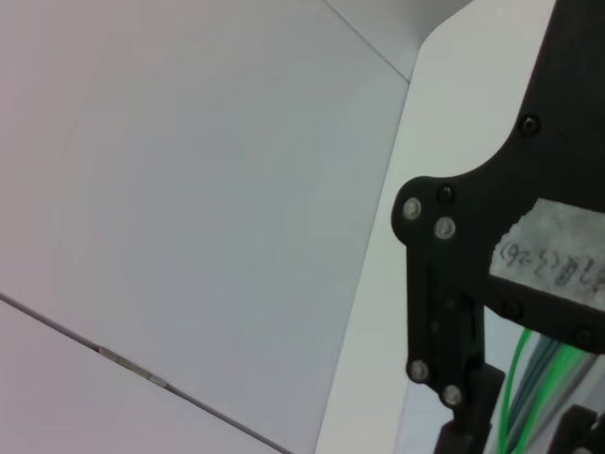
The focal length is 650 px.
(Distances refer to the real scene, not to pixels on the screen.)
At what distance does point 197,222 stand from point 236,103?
0.395 ft

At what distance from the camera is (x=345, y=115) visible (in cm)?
61.5

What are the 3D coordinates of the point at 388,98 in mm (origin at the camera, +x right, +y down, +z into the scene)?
(87, -131, 671)

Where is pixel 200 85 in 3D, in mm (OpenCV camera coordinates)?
(-79, -111, 516)

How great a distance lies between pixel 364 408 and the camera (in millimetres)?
428

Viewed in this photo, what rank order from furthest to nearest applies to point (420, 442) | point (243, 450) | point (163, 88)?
point (163, 88), point (243, 450), point (420, 442)

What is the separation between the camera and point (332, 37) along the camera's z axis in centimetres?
65.5

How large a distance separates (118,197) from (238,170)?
0.105 metres

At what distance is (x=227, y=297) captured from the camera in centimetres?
45.4

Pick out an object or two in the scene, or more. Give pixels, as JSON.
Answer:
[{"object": "zipper strip", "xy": [519, 393]}]

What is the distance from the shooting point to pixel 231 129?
51.9 cm

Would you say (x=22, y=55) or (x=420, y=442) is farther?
(x=22, y=55)

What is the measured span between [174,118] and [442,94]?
0.260 m

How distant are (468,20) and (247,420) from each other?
454 millimetres

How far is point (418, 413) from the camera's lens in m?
0.382

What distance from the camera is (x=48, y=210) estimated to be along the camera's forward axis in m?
0.399

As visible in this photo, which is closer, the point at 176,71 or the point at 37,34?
the point at 37,34

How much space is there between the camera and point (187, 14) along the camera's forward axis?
538mm
